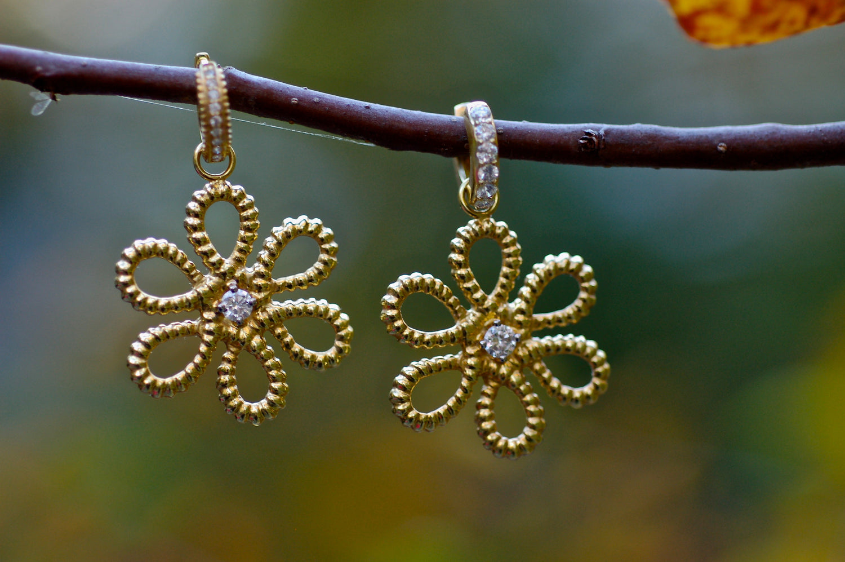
the thin spider web strand @ (x=257, y=123) → the diamond-set hoop @ (x=478, y=160) length (metres): 0.025
farther of the thin spider web strand and the spot at pixel (x=25, y=416): spot at pixel (x=25, y=416)
distance from camera to the gold flower earring @ (x=231, y=281) (metres): 0.111
the spot at pixel (x=742, y=26) z distance from camera (metres): 0.095
the gold flower earring @ (x=231, y=281)–the spot at pixel (x=742, y=26) distance (metres): 0.057
the diamond-set hoop @ (x=478, y=160) depth (from camera) (metres): 0.107
Distance (the spot at pixel (x=25, y=416), the spot at pixel (x=608, y=137)) (metres): 0.102
depth at the spot at pixel (x=608, y=137) (metres): 0.106
